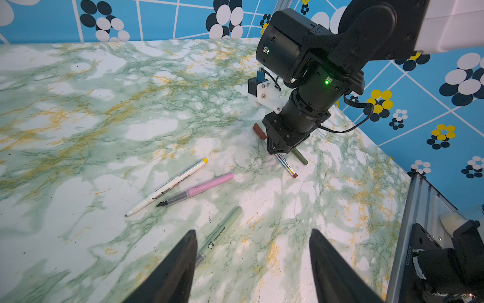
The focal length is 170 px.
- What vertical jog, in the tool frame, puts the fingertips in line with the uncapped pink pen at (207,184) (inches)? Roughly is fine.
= 4 down
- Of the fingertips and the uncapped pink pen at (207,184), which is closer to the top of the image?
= the uncapped pink pen at (207,184)
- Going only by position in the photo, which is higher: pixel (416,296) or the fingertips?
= the fingertips
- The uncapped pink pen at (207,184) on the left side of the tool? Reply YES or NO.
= YES
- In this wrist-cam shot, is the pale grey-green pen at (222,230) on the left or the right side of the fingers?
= left
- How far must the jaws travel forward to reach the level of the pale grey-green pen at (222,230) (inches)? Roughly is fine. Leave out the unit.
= 4
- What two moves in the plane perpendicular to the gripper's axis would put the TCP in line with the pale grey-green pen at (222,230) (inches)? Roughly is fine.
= 2 left, 5 down
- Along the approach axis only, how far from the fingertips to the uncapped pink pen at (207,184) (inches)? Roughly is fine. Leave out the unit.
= 6
